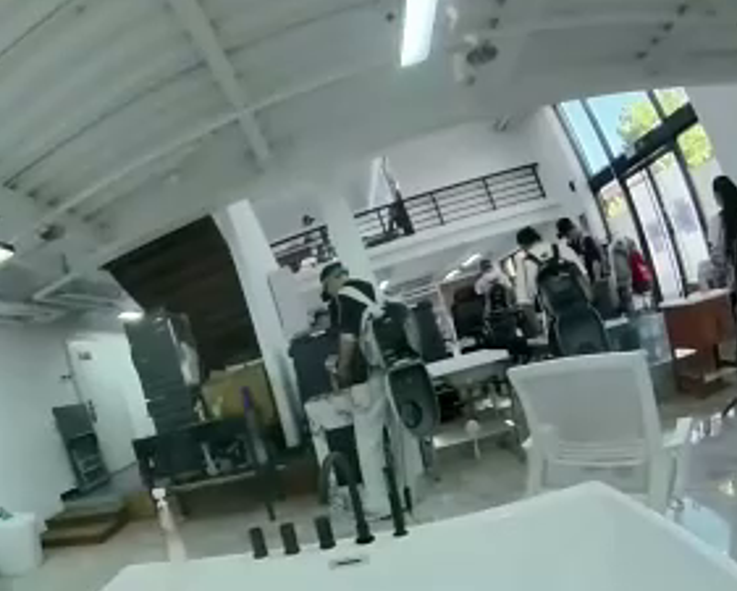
the surface at (350, 106) ↔ the surface at (182, 306) distance (feet): 9
the surface at (17, 166) ↔ the surface at (394, 560) distance (feet): 10
the surface at (373, 130) observed depth (feet): 11
line length the surface at (310, 542) to the surface at (276, 143) (feet): 10
more distant of the surface at (310, 542) / the surface at (276, 143): surface at (276, 143)
